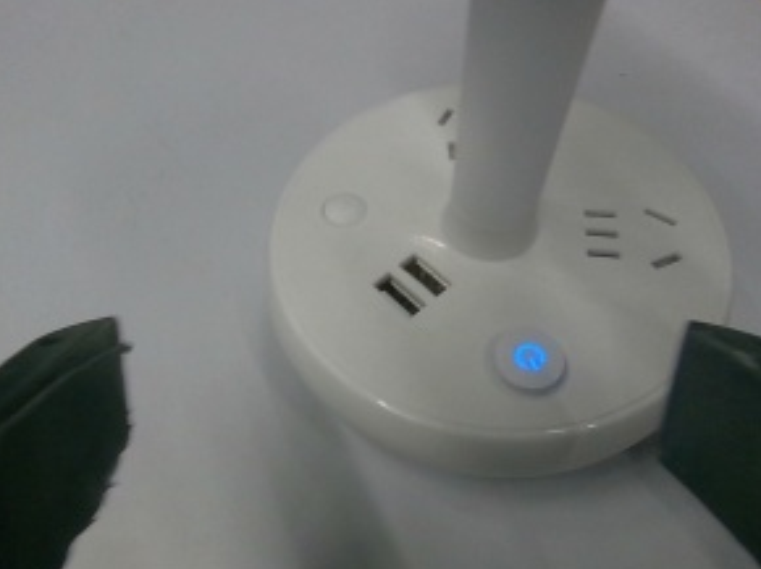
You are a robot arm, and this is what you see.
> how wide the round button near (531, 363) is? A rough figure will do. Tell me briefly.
Probably around 15 mm.
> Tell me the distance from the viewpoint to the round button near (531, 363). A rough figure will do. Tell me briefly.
Looks like 125 mm.
